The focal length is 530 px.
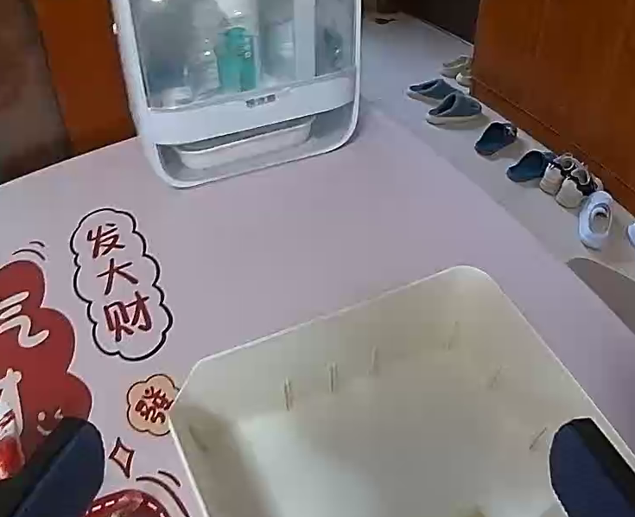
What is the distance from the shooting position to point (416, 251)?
1.714ft

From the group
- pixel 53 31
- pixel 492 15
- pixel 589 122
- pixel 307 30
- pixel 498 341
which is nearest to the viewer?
pixel 498 341

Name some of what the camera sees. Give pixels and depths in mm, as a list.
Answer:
- counter [291,223]: 552 mm

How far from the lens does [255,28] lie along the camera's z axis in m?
0.522

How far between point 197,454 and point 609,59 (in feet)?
5.944

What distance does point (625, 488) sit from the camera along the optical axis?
0.076m

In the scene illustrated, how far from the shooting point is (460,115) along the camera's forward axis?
2.112 metres

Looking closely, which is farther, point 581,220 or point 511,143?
point 511,143

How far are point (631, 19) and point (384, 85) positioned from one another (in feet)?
3.912

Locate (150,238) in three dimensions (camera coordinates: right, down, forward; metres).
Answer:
(-0.174, -0.022, 0.538)

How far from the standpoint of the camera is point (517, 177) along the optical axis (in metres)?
1.817

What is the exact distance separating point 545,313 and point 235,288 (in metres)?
0.290

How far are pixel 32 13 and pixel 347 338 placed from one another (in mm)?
545

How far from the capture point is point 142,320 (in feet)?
1.512

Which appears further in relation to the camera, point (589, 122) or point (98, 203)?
point (589, 122)

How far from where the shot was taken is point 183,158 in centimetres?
57.0

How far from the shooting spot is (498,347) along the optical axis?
1.244ft

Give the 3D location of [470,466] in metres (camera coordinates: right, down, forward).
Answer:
(0.112, 0.152, 0.358)
